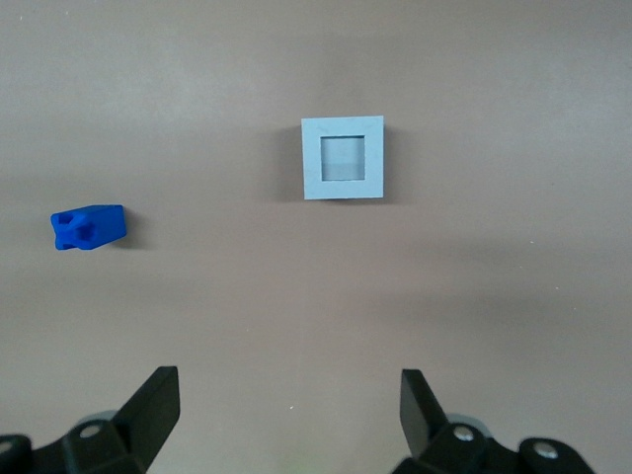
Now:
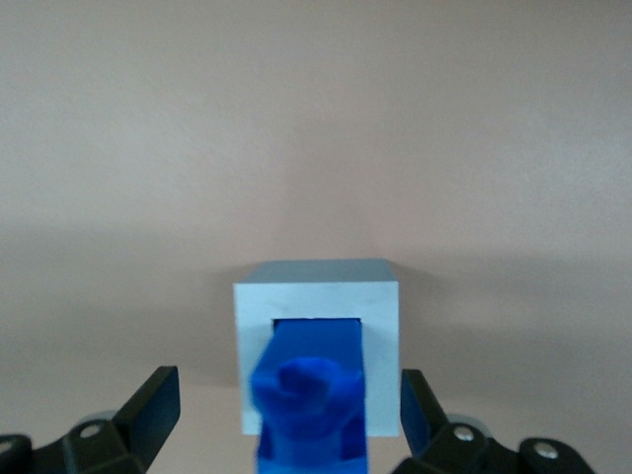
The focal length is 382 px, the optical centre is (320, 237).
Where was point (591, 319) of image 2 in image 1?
[490, 153]
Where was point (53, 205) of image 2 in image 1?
[179, 96]
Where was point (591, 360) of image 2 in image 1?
[490, 177]
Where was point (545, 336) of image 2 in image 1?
[466, 164]
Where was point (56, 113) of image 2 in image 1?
[179, 37]
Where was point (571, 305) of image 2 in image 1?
[480, 145]
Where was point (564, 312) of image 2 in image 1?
[476, 150]
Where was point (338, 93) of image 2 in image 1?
[348, 22]
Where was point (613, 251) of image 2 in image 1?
[503, 113]
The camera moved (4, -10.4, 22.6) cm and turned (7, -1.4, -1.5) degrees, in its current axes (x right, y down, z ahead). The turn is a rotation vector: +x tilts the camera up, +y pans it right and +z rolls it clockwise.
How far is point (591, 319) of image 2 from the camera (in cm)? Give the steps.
Same point in image 1: (490, 153)
Lens distortion: small
Corrected for the turn = (490, 153) rotated by (-7, 1.4, 1.5) degrees = (500, 205)
Disparity in y = 205 - 319 = -114 px
Pixels from centre = 205 - 237 = -32 px
Depth = (focal length · move down - pixels from centre · move ahead) / disparity = (382 · (-10.4) - (-32) · 22.6) / (-114) = (-3972.8 - (-723.2)) / (-114) = -3249.6 / (-114) = 28.5 cm
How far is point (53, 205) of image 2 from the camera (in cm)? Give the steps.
Same point in image 1: (179, 96)
Lens distortion: small
Corrected for the turn = (179, 96) rotated by (-7, 1.4, 1.5) degrees = (197, 145)
Disparity in x = 197 - 53 = 144 px
Pixels from centre = 197 - 320 = -123 px
Depth = (focal length · move right - pixels from centre · move ahead) / disparity = (382 · 4 - (-123) · 22.6) / 144 = (1528 - (-2779.8)) / 144 = 4307.8 / 144 = 29.9 cm
